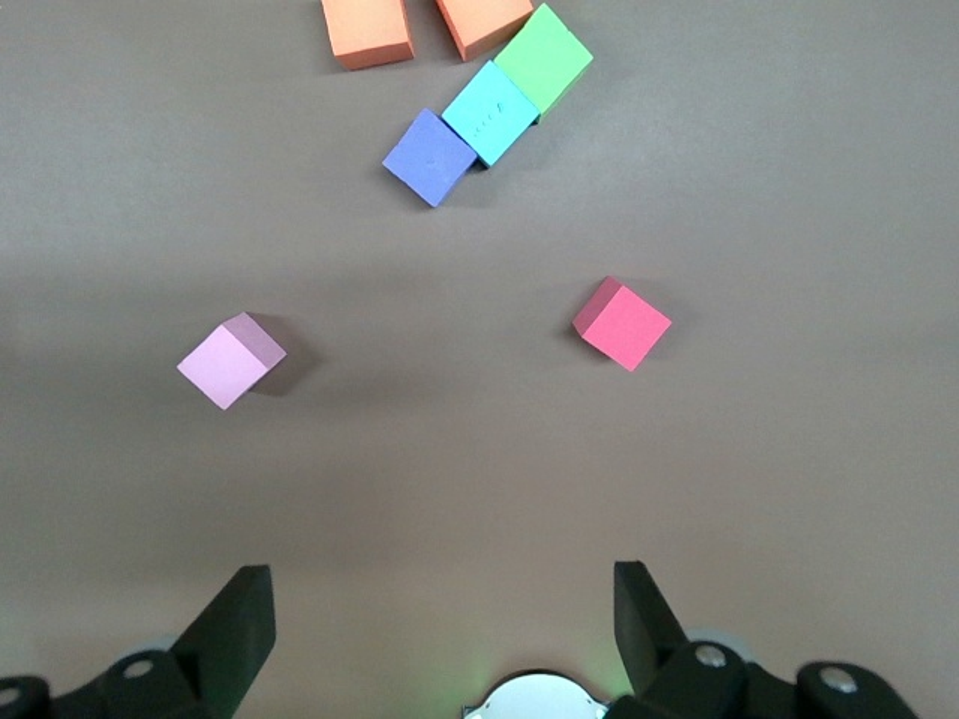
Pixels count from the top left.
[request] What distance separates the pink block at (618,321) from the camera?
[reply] approximately 53.0 cm
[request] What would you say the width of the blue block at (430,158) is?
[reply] approximately 5.8 cm
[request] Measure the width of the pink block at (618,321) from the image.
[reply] approximately 7.4 cm
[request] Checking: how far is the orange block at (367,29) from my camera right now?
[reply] approximately 46.2 cm
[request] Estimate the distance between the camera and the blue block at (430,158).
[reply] approximately 49.0 cm
